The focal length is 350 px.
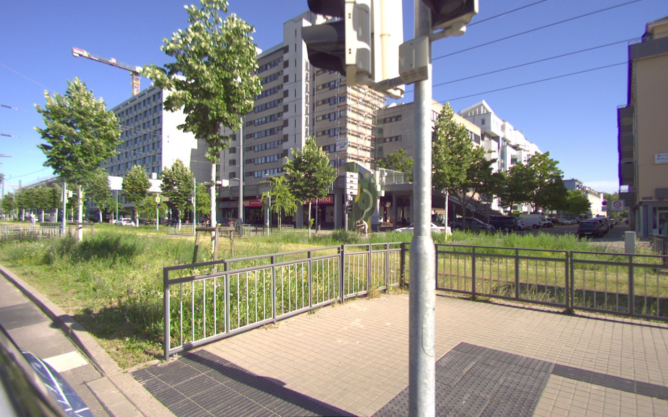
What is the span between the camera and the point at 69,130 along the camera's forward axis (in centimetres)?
1204

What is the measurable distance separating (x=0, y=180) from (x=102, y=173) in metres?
26.9

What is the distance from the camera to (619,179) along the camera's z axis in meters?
41.0

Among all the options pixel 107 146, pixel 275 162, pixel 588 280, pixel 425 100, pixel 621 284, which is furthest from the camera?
pixel 275 162

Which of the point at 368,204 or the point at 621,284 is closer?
the point at 621,284

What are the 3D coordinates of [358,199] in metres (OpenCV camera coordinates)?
(3.49, -0.86, 41.51)

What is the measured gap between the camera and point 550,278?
845 centimetres

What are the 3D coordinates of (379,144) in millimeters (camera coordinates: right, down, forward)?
(9221, -11318, 63914)

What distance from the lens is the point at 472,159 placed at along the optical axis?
52.6 feet

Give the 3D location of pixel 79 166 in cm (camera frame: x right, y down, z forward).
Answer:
(-895, -140, 1243)

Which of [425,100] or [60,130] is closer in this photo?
[425,100]

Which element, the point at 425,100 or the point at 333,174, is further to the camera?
the point at 333,174

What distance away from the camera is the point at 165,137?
3129 inches

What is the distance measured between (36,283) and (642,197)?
36789mm

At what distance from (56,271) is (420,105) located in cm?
1011

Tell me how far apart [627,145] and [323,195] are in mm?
32710

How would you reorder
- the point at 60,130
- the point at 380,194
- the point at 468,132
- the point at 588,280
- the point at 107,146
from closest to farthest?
the point at 588,280
the point at 60,130
the point at 107,146
the point at 468,132
the point at 380,194

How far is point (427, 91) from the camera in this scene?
2100 millimetres

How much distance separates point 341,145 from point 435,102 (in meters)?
57.0

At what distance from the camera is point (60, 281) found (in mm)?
7377

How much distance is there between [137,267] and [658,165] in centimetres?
3545

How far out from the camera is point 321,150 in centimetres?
2149

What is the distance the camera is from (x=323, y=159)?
71.0 feet
